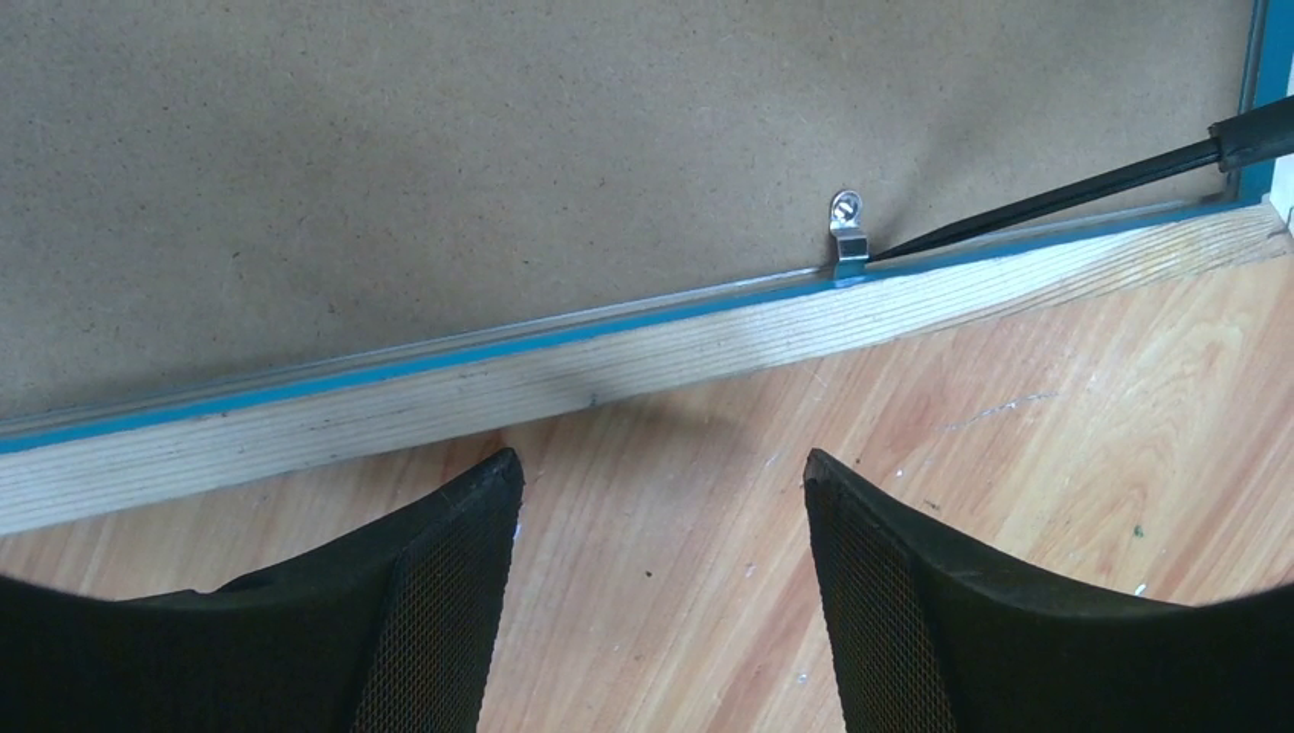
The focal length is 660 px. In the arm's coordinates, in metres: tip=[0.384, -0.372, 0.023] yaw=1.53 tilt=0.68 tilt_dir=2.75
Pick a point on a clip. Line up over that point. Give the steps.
Clip: pixel (849, 229)
Going straight down, the gripper lands at: (645, 441)
Offset right in the picture ≈ 0.047 m
Offset up in the picture ≈ 0.050 m
Picture right, in the arm's axes = (cos(yaw), sin(yaw)) = (cos(1.53), sin(1.53)) = (0.041, 0.999)
Picture up, in the arm's axes = (-sin(yaw), cos(yaw)) = (-0.999, 0.041)
Move = offset right × picture right + offset up × picture up = 0.047 × (0.041, 0.999) + 0.050 × (-0.999, 0.041) = (-0.048, 0.049) m
Goal = tip + move = (0.384, -0.372) + (-0.048, 0.049) = (0.336, -0.323) m
Length of the move = √((-0.048)² + 0.049²) = 0.069 m
Lined up to begin with (within 0.02 m)? 0.069 ≥ 0.02, so no
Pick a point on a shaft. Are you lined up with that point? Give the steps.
Shaft: pixel (1068, 191)
Going straight down, the gripper lands at: (645, 441)
Offset right in the picture ≈ 0.081 m
Offset up in the picture ≈ 0.059 m
Picture right, in the arm's axes = (cos(yaw), sin(yaw)) = (cos(1.53), sin(1.53)) = (0.041, 0.999)
Picture up, in the arm's axes = (-sin(yaw), cos(yaw)) = (-0.999, 0.041)
Move = offset right × picture right + offset up × picture up = 0.081 × (0.041, 0.999) + 0.059 × (-0.999, 0.041) = (-0.056, 0.083) m
Goal = tip + move = (0.384, -0.372) + (-0.056, 0.083) = (0.328, -0.289) m
Length of the move = √((-0.056)² + 0.083²) = 0.100 m
Lined up (within 0.02 m)? 0.100 ≥ 0.02, so no
